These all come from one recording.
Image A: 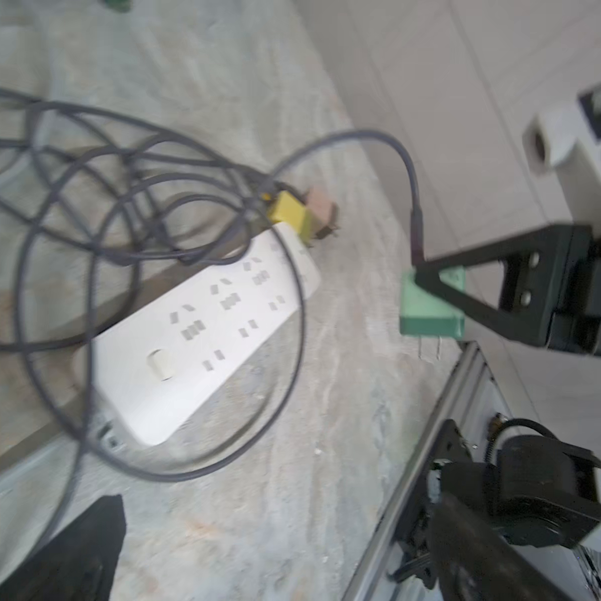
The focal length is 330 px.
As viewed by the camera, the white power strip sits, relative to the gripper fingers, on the left.
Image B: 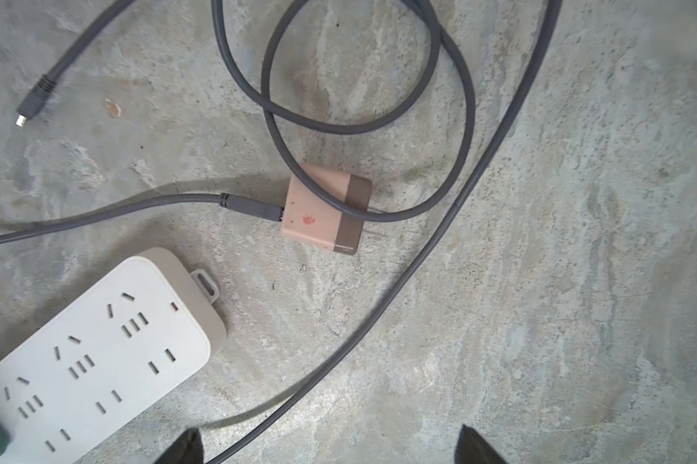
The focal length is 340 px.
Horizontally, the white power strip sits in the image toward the left.
